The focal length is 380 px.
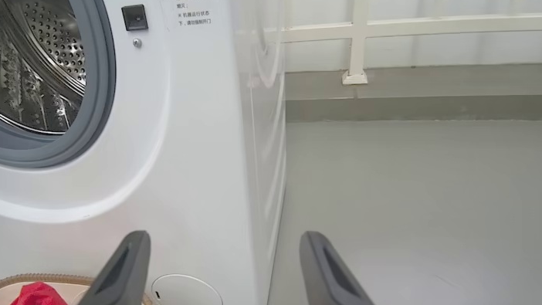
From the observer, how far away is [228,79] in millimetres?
369

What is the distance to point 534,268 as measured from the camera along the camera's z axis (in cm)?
69.7

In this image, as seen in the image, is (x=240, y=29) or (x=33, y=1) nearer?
(x=240, y=29)

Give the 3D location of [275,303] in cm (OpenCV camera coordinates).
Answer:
(0.8, 25.7, 63.4)

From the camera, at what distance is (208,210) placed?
1.471 feet

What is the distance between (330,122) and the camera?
4.106 ft

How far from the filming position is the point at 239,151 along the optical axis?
1.329ft

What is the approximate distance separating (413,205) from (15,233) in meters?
0.775

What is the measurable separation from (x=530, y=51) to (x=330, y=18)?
0.644m

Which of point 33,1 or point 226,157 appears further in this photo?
point 33,1

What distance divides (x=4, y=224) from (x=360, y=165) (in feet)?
2.658

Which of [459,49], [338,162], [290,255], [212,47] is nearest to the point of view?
[212,47]

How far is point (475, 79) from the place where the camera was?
128.5 cm

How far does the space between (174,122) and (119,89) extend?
7.4 cm

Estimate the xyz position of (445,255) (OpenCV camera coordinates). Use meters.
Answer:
(0.318, 0.190, 0.731)

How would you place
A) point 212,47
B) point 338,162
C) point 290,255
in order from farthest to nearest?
point 338,162 > point 290,255 > point 212,47

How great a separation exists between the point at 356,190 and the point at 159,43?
66.4 cm

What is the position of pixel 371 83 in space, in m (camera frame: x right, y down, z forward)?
(0.312, -0.213, 1.319)

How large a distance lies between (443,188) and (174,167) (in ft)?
2.318

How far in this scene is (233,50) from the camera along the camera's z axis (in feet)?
1.179

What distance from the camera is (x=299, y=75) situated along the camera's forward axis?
1.405m

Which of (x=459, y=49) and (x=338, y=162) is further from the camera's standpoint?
(x=459, y=49)

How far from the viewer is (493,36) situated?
1.369 metres
